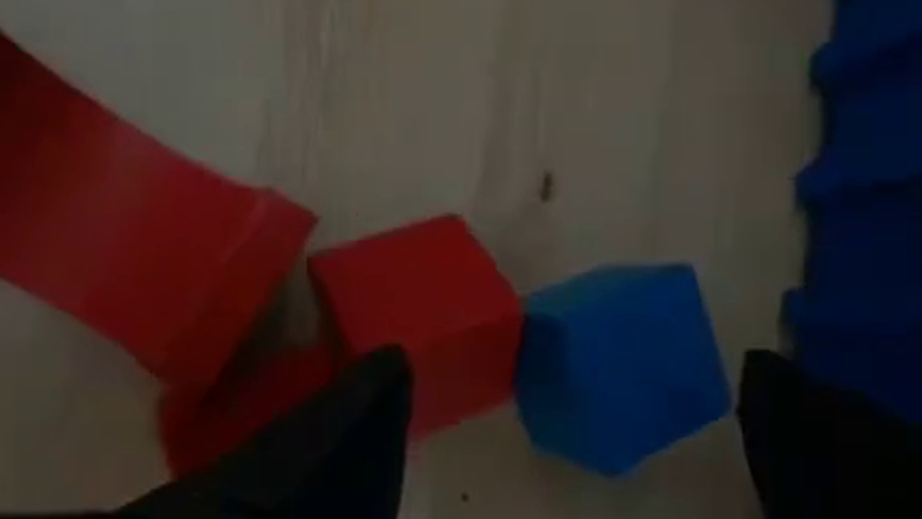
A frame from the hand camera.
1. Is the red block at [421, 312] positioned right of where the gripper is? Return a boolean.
False
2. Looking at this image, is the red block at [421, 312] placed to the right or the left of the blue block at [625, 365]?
Left.
